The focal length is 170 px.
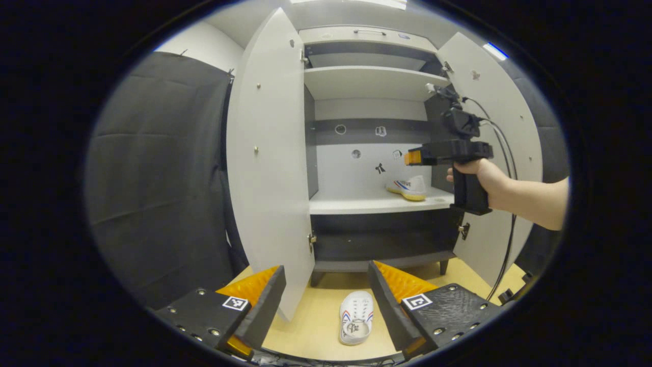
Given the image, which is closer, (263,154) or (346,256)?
(263,154)

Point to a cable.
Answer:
(509, 239)

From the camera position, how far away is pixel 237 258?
82.8 cm

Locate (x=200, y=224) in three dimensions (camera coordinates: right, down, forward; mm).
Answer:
(-692, 244, 675)

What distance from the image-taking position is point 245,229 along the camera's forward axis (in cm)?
15.2

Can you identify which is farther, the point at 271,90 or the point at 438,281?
the point at 438,281

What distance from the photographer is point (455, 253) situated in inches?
12.93

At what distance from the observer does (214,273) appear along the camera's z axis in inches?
26.72

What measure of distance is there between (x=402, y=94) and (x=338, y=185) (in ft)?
1.723

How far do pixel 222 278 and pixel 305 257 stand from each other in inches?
33.24

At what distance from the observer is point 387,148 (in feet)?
1.999

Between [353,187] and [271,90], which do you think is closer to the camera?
[271,90]

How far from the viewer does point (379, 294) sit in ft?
0.311

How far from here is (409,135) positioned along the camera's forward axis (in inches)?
22.97

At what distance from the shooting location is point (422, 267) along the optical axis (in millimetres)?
442

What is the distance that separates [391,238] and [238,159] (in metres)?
0.566

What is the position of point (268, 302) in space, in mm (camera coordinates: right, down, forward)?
(-43, 98, 83)

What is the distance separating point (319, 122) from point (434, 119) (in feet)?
1.626
